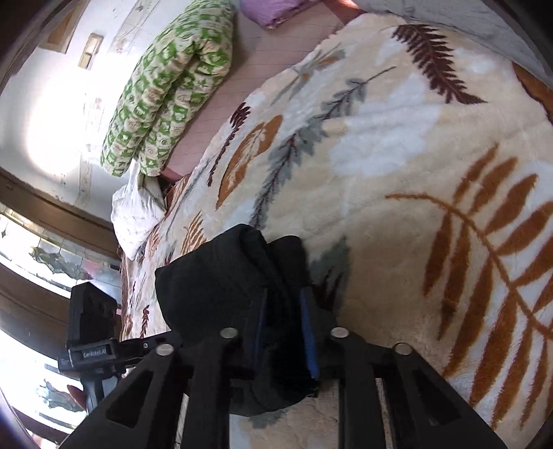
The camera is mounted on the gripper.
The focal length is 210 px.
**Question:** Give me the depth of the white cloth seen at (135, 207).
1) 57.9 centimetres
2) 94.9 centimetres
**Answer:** 1

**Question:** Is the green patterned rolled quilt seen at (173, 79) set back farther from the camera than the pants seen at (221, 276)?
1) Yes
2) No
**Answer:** 1

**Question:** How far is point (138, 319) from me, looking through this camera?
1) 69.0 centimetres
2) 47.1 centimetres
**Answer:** 2

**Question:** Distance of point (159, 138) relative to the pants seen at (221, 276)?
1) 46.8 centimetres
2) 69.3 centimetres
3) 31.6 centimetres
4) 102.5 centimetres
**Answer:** 1

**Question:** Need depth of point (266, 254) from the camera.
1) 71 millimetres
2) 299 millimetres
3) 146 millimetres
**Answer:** 3

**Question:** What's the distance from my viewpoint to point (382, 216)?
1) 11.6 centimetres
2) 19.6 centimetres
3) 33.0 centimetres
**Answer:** 1

